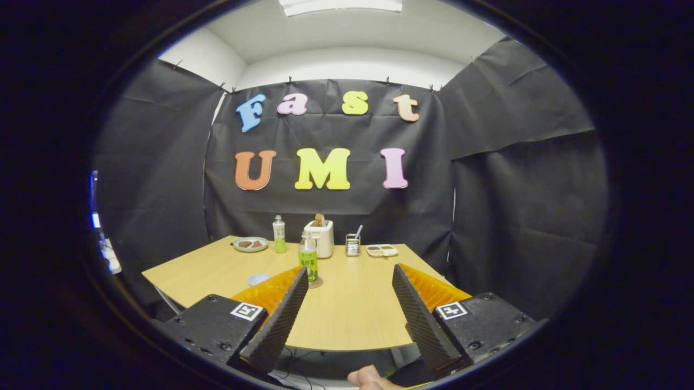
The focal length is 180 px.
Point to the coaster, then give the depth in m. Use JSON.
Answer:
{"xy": [317, 282], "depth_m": 0.531}

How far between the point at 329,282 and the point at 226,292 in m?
0.363

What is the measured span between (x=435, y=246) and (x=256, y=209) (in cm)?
124.3

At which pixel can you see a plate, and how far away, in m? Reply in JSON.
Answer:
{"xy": [251, 244], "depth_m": 0.807}

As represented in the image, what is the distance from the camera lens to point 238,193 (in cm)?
103.3

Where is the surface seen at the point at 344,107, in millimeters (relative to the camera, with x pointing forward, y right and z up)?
(1099, -53, 755)

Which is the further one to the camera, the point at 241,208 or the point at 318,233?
the point at 241,208

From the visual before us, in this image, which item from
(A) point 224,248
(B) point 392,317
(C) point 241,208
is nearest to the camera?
(B) point 392,317

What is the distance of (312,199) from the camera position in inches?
42.01

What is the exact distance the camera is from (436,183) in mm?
1063

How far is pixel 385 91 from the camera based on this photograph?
3.633 ft

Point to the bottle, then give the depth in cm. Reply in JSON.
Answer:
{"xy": [308, 261], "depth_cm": 52.1}

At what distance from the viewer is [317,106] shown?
1.095 meters

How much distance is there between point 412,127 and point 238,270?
1.381 meters

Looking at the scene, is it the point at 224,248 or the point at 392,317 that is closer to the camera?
the point at 392,317

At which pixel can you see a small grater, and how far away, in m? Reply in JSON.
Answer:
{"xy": [352, 245], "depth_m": 0.832}

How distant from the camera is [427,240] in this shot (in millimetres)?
1059

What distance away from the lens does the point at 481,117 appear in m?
0.700

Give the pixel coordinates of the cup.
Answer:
[258,279]

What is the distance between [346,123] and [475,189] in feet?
3.185

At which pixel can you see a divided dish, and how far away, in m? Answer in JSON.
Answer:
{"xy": [382, 249], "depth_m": 0.838}

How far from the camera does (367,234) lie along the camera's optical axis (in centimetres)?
106.8

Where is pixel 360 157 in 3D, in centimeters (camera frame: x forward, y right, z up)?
(110.1, 5.4, 30.3)
